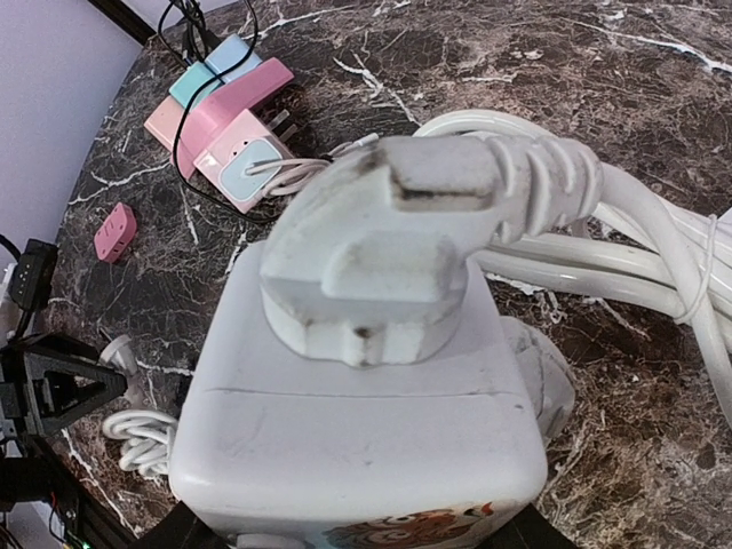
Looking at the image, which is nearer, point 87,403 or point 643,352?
point 643,352

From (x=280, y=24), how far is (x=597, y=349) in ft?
1.558

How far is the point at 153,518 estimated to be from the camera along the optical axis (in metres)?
0.068

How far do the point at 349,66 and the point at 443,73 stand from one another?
0.096m

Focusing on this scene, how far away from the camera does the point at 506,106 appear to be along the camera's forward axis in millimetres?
272

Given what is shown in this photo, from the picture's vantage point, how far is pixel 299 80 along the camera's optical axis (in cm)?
36.6

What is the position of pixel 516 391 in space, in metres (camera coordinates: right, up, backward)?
(0.025, -0.018, -0.055)

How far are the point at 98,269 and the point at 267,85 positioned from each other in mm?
314

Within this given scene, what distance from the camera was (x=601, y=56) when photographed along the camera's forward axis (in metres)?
0.250

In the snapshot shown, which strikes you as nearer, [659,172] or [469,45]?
[659,172]

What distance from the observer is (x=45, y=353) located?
0.693 feet

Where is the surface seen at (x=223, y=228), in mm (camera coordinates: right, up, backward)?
(-123, 44, -348)

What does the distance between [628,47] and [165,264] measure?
485mm

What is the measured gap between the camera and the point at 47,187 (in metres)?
0.506

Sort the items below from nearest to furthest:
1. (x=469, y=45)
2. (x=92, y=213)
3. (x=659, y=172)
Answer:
(x=659, y=172)
(x=469, y=45)
(x=92, y=213)

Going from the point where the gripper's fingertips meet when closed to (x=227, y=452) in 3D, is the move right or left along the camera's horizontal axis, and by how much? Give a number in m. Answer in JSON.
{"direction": "left", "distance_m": 0.017}

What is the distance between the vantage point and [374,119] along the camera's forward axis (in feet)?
1.035

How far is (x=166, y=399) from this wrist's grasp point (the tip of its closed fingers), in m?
0.299

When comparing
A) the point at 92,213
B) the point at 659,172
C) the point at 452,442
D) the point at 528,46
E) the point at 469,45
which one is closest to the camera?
the point at 452,442

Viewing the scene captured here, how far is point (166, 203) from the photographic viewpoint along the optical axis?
396 mm

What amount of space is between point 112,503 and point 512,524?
448 mm

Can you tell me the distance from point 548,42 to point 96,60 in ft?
2.377

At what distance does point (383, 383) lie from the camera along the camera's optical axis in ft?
0.181

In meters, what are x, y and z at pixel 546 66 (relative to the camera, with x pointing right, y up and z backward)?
(0.158, 0.172, -0.267)

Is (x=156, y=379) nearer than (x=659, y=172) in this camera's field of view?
No

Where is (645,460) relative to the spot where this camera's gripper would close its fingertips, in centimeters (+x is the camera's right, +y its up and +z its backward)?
(17.8, -6.2, -8.3)

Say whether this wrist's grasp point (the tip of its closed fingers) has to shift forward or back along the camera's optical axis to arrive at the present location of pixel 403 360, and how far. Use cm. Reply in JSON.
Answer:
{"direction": "back", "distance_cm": 3.6}
